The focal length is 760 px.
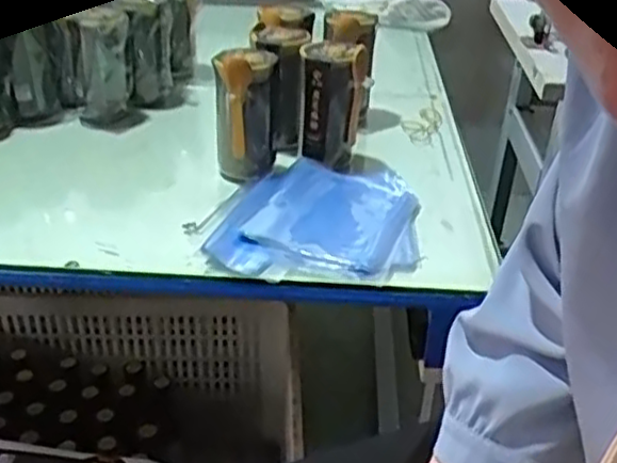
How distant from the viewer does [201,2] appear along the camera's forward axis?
3.515ft

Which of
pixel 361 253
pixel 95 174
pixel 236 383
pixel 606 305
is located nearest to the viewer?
pixel 606 305

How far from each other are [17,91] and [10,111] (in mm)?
56

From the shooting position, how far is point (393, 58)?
3.949 ft

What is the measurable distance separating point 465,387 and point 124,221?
24.38 inches

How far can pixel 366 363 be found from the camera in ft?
4.341

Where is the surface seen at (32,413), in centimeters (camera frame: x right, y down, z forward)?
(-36.9, 24.3, 100.7)

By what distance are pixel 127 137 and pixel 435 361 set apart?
50.8 centimetres

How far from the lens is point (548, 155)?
0.788 meters

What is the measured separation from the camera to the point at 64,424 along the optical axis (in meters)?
1.012

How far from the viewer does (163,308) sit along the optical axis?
1.175 metres

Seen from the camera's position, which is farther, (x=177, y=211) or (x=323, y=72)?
(x=177, y=211)

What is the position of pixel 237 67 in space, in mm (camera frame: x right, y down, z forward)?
(-71, -163, 757)

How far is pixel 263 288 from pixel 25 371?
1.886 ft

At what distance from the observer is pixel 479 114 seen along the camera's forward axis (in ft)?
5.393

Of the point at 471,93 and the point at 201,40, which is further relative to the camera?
the point at 471,93

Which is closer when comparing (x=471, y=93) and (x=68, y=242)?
(x=68, y=242)

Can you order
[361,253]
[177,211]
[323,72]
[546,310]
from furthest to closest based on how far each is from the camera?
[177,211] → [323,72] → [361,253] → [546,310]

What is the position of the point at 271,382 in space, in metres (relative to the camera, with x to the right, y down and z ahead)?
(-0.061, 0.246, 1.241)

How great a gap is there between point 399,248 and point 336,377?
614 mm

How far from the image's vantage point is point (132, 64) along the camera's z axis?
958 millimetres

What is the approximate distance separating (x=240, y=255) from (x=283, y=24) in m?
0.345

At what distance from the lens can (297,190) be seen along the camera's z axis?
0.791 meters
